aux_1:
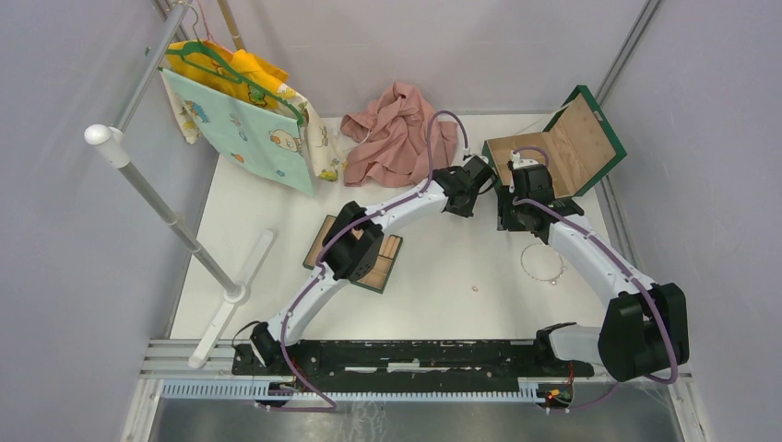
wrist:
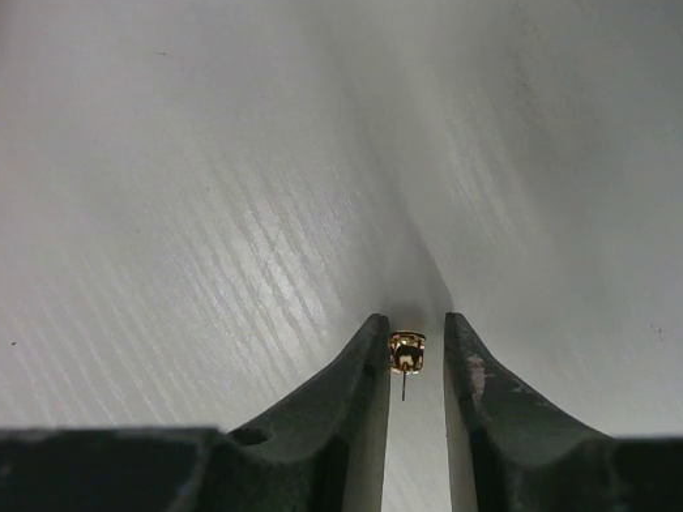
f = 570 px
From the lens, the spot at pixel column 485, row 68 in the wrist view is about 13 centimeters away.
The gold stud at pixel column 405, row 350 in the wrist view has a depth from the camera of 15 centimeters.
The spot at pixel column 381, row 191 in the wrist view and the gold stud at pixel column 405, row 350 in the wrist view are 4 centimeters apart.
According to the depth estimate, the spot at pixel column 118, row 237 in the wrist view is 15 centimeters from the camera.
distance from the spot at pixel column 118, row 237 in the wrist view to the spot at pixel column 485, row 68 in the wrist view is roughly 10 centimeters
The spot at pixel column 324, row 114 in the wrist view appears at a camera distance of 14 centimeters.
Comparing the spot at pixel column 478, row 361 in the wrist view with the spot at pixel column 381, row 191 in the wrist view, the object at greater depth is the spot at pixel column 381, row 191 in the wrist view.
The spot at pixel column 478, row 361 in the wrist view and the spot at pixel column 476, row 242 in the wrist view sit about 4 centimeters from each other.
